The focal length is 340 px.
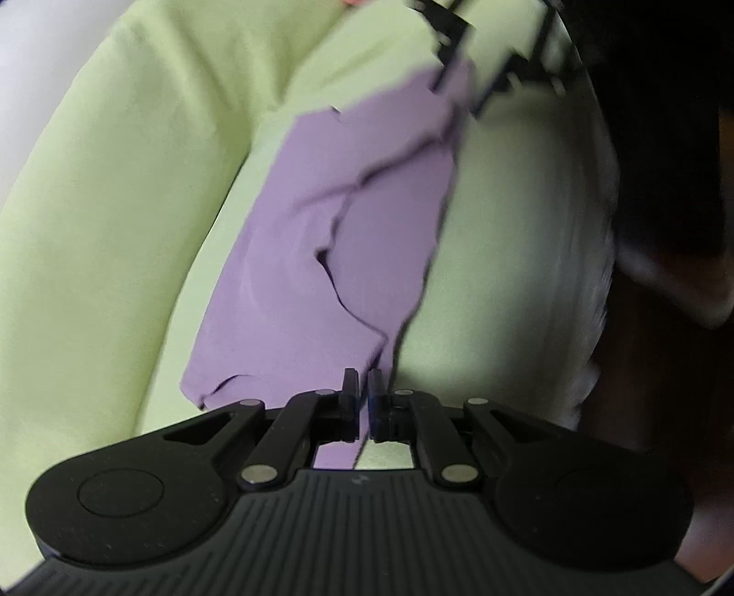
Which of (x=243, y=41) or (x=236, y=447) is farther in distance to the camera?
(x=243, y=41)

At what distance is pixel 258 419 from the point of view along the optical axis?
0.087 meters

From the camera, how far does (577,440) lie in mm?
63

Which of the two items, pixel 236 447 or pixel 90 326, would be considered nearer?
pixel 236 447

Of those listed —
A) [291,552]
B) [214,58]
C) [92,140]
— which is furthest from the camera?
[214,58]

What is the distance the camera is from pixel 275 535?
0.145 feet

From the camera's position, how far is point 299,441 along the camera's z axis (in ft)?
0.240

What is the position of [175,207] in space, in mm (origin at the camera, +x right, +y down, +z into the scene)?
(-346, -162, 556)

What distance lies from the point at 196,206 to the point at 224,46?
14.41 inches

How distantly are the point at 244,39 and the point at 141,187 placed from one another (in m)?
0.390

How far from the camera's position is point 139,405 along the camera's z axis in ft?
1.739

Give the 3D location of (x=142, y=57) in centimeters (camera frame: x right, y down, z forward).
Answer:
(-43.1, -46.8, 44.5)

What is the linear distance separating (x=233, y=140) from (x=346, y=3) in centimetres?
50.5

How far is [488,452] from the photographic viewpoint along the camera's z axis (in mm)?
70

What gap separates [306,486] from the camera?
58mm

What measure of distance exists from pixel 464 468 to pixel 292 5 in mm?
901

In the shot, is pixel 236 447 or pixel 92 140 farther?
pixel 92 140

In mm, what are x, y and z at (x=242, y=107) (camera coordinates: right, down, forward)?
(-253, -401, 620)

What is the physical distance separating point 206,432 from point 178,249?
0.593m

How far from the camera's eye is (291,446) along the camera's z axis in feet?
0.230

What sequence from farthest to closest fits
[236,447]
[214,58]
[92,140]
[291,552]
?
[214,58] > [92,140] > [236,447] > [291,552]

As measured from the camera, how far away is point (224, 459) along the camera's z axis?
0.217 ft

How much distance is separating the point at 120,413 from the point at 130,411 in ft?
0.073
